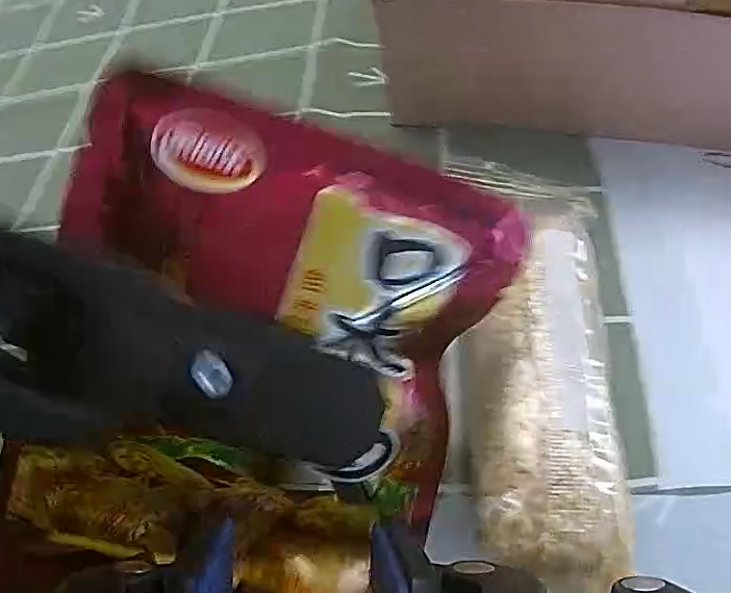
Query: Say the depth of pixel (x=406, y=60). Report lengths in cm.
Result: around 24.8 centimeters
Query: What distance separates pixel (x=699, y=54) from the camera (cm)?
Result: around 21.9 centimeters
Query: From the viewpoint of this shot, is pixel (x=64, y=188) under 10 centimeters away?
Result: no
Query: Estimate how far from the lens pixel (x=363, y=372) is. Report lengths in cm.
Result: around 11.4 centimeters
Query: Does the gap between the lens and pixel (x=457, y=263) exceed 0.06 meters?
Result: yes
